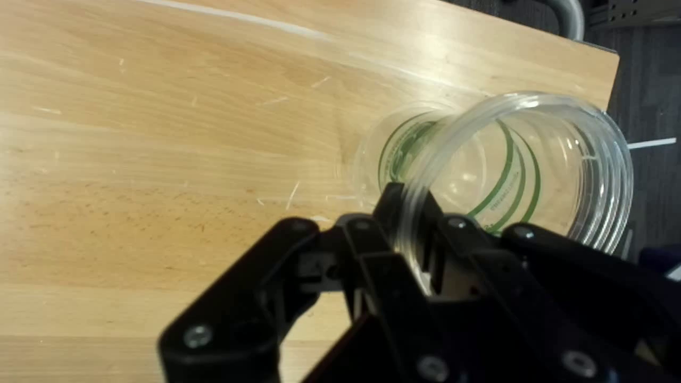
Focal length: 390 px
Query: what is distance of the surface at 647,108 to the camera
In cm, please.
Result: 155.1
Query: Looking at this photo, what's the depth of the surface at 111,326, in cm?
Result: 32.3
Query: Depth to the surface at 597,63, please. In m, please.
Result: 0.411
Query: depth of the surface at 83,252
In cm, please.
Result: 31.4
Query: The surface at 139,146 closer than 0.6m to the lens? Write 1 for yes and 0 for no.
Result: 1
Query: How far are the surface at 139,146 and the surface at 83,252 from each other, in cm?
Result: 9.6
